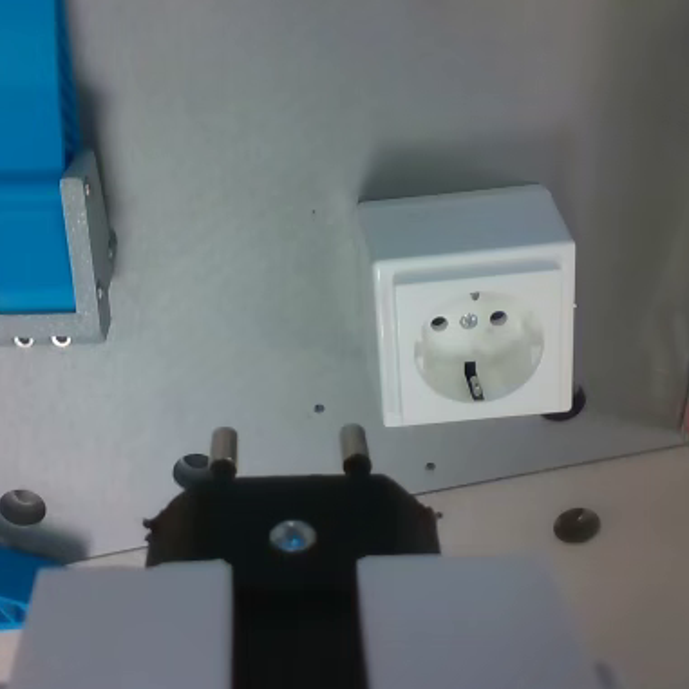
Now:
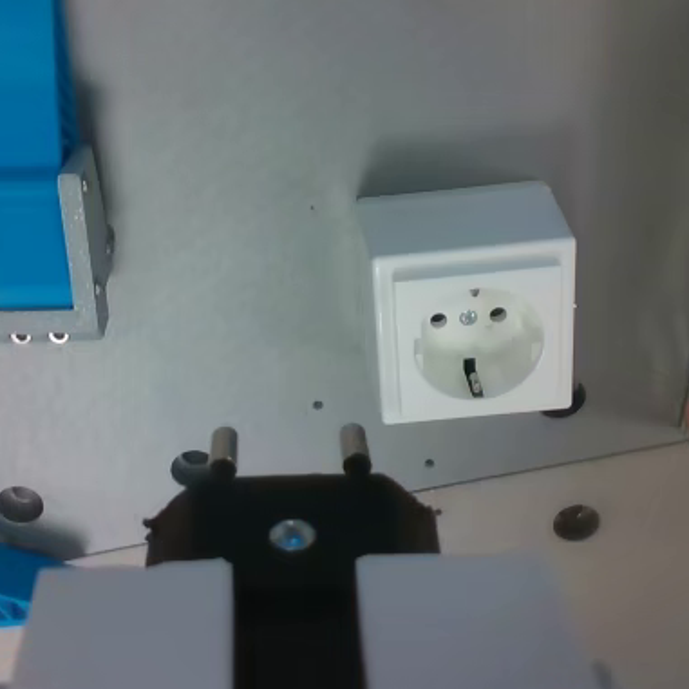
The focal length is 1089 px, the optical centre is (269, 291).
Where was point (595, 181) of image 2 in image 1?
[595, 185]
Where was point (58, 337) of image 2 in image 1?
[61, 340]
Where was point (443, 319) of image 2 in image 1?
[444, 322]
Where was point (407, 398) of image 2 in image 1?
[408, 401]
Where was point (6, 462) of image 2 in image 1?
[8, 464]
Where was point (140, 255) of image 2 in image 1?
[142, 259]
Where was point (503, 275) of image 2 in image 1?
[503, 279]
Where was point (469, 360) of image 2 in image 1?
[469, 364]
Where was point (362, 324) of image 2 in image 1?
[363, 327]
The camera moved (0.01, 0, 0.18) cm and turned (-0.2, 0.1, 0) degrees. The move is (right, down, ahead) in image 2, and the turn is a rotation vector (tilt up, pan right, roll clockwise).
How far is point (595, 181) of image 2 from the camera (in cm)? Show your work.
Same point in image 1: (595, 185)
Lens distortion: small
With the camera's turn undone = (595, 185) rotated by (0.2, -0.1, 0) degrees = (593, 181)
Disparity in x = 593 − 595 = -2 px, too small to triangulate
Estimated depth ≈ 36.8 cm
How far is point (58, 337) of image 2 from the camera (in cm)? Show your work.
Same point in image 1: (61, 340)
Lens distortion: small
With the camera's turn undone = (61, 340) rotated by (0.2, -0.1, 0) degrees = (59, 336)
Disparity in x = 59 − 58 = 1 px, too small to triangulate
Estimated depth ≈ 35.4 cm
